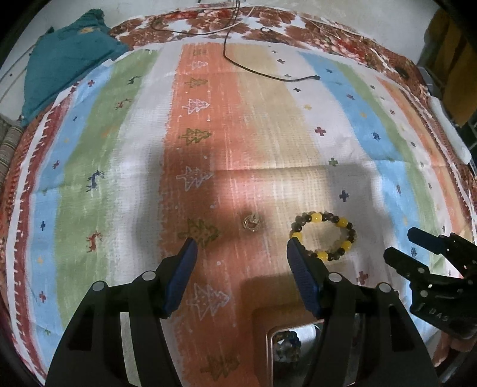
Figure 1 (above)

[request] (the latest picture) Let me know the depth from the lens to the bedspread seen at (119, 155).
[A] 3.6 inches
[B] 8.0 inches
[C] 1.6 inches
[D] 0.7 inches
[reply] [B] 8.0 inches
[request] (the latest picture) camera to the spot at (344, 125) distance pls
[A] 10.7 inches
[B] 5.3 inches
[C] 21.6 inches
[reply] [A] 10.7 inches
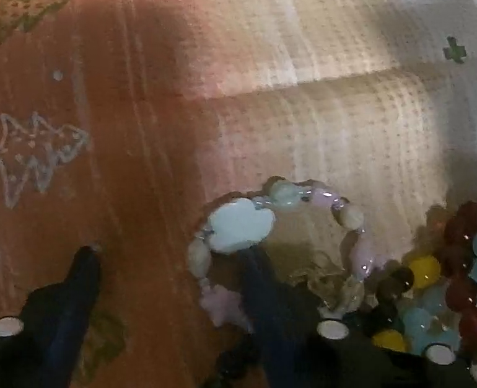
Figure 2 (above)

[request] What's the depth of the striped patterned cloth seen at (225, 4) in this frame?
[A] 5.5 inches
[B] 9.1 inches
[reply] [A] 5.5 inches
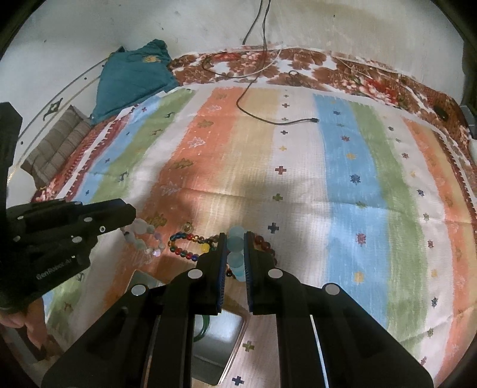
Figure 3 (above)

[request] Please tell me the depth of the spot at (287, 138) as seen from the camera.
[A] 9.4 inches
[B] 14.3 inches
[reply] [B] 14.3 inches
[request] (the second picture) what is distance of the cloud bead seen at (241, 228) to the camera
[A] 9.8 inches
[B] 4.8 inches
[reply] [B] 4.8 inches
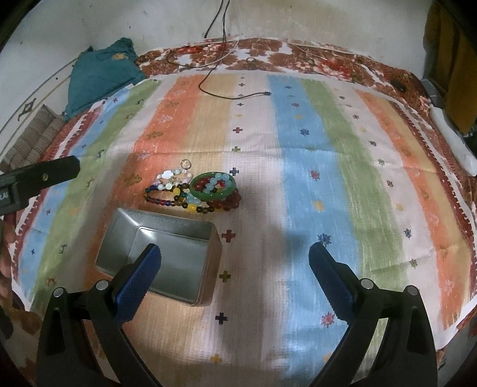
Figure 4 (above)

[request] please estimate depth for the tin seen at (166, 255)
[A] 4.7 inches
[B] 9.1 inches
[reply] [B] 9.1 inches
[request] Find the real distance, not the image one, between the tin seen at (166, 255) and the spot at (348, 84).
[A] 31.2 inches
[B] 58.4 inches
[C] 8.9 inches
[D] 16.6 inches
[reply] [A] 31.2 inches
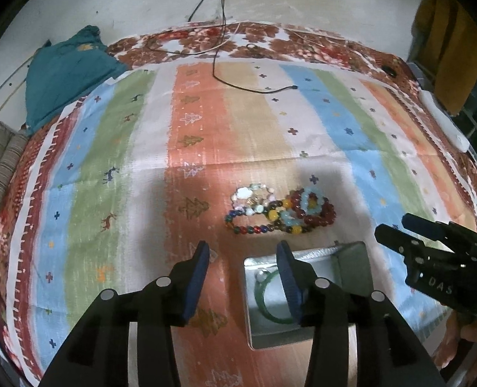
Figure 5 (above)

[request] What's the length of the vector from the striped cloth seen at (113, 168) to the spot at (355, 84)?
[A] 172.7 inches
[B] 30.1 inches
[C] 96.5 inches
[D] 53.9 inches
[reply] [B] 30.1 inches
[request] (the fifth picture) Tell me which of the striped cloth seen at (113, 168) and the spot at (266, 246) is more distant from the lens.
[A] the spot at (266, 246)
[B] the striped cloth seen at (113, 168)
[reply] [B] the striped cloth seen at (113, 168)
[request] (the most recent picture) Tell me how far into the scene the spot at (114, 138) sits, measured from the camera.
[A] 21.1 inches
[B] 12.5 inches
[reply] [B] 12.5 inches
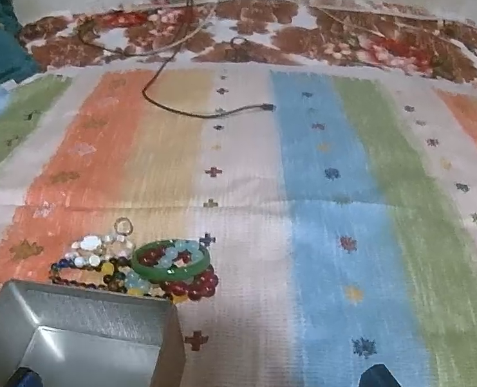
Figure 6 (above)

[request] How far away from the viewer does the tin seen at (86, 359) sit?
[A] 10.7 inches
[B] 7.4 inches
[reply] [A] 10.7 inches
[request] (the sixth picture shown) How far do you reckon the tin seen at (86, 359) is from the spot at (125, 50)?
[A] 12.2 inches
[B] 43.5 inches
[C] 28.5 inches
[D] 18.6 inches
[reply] [C] 28.5 inches
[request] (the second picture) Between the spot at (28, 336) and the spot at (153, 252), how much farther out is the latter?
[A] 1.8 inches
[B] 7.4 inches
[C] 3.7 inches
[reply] [A] 1.8 inches
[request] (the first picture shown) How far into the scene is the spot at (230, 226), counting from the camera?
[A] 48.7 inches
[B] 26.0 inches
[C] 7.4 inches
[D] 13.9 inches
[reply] [C] 7.4 inches
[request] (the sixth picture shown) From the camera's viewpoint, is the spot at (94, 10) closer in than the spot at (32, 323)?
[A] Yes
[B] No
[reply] [B] No
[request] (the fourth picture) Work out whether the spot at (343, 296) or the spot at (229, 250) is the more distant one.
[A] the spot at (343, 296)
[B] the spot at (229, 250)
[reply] [B] the spot at (229, 250)
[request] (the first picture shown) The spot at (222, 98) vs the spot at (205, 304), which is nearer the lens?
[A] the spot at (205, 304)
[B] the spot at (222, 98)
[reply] [A] the spot at (205, 304)
